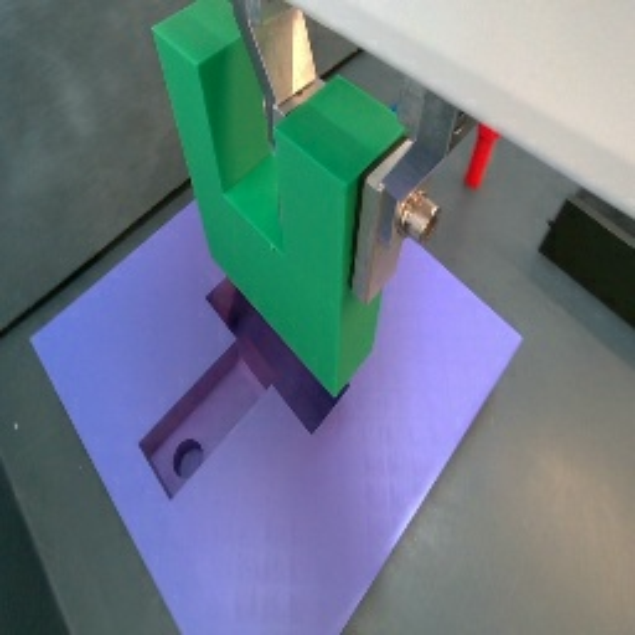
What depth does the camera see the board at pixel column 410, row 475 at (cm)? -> 21.6 centimetres
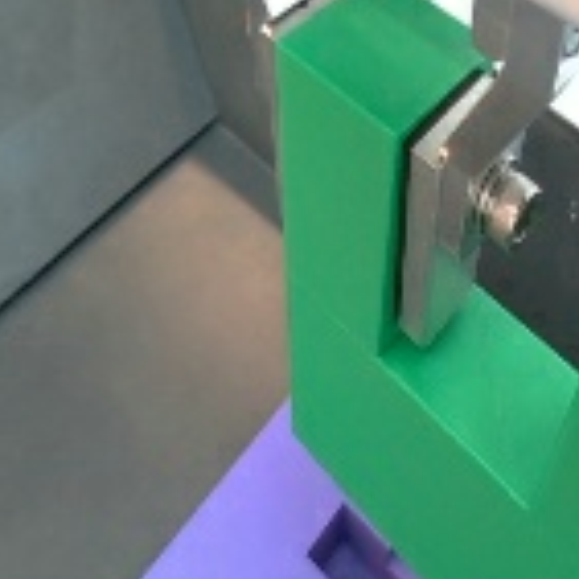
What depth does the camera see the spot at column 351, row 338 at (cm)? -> 14.9 centimetres
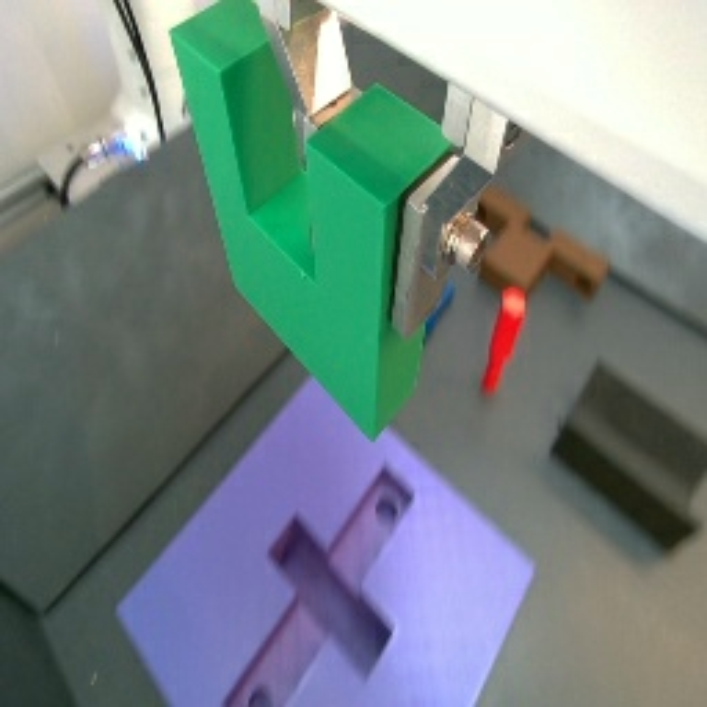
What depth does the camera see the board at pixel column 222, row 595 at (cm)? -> 32.9 centimetres
